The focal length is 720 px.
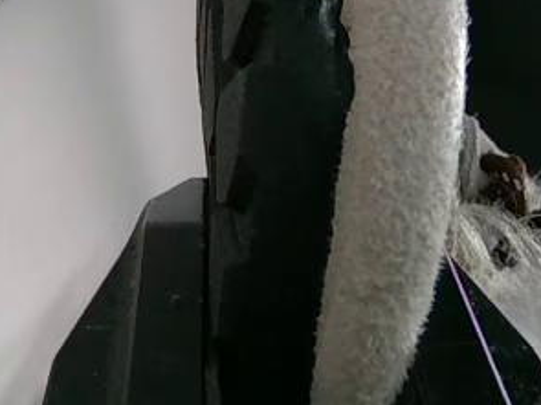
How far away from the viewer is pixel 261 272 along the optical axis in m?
0.064

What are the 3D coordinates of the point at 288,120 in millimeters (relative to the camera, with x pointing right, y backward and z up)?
(2, -63, 7)

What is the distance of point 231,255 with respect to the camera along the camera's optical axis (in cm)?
6.4

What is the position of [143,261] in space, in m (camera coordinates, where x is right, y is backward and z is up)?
(-0.013, -0.072, -0.006)

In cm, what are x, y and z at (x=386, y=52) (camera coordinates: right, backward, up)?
(1.0, -6.4, 1.3)

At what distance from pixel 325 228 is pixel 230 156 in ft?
0.034

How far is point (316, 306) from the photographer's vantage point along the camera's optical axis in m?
0.065

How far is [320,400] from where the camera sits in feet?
0.216

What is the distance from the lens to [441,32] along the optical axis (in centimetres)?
6.4

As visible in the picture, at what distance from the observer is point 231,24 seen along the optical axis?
0.227ft

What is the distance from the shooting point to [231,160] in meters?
0.064

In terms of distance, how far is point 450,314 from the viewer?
71mm

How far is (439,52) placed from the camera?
6.3 centimetres
